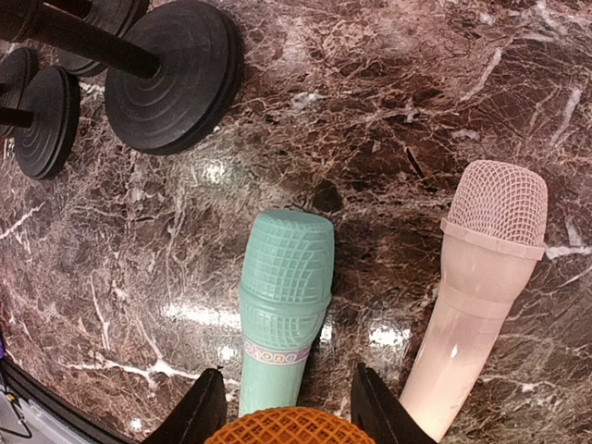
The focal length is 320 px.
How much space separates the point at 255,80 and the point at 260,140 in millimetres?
36

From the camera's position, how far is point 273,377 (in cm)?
14.4

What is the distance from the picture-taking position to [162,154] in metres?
0.194

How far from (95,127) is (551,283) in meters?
0.331

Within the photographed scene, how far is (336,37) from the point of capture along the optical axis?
0.508 feet

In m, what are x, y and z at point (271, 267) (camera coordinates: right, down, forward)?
(-0.007, 0.019, 0.132)

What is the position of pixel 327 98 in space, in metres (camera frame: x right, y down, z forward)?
(0.022, -0.067, 0.160)

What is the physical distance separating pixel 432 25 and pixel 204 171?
6.23 inches

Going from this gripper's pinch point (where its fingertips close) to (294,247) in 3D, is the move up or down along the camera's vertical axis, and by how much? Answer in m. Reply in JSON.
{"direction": "up", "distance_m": 0.042}

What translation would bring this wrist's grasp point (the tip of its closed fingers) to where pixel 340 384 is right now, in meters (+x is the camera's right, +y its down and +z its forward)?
(0.032, 0.045, 0.079)

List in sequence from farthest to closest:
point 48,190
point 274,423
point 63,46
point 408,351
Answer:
point 48,190 → point 408,351 → point 63,46 → point 274,423

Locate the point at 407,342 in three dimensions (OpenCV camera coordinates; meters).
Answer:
(0.066, 0.066, 0.158)

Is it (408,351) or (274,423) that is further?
(408,351)

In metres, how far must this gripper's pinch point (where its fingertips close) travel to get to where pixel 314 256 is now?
0.055

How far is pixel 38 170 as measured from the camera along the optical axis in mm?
223

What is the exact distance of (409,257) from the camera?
15.5 cm

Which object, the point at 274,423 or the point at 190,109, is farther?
the point at 190,109

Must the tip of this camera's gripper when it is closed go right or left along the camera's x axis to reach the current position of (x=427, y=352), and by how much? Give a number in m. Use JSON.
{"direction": "right", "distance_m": 0.062}

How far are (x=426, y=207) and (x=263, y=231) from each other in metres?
0.083

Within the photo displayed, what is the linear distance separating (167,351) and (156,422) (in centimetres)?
8.9

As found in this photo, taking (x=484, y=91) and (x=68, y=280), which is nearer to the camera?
(x=484, y=91)

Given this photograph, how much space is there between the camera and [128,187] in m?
0.208

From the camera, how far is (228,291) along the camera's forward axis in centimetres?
19.0

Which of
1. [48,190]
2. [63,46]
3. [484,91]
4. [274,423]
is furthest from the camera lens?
[48,190]

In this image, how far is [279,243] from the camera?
0.432 ft

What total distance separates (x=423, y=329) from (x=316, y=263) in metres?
0.077

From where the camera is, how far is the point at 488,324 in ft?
0.359
